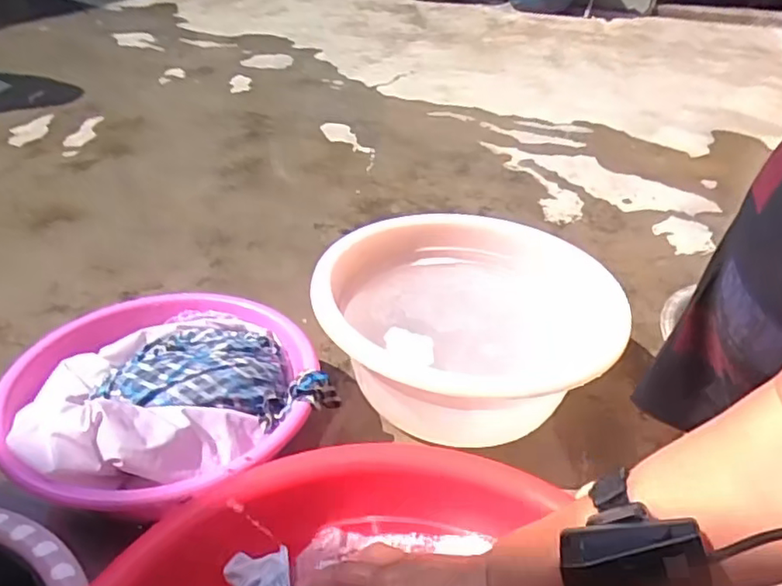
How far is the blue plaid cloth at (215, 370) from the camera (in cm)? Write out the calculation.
Endpoints: (121, 363), (339, 406)
Actual span ≈ 25.9 cm
Span in the image = sqrt((339 - 121)^2 + (406 - 363)^2) = 222 px
Focal length ≈ 600 px
Distance = focal length * actual span / span in the image = 600 * 25.9 / 222 = 70.0 cm
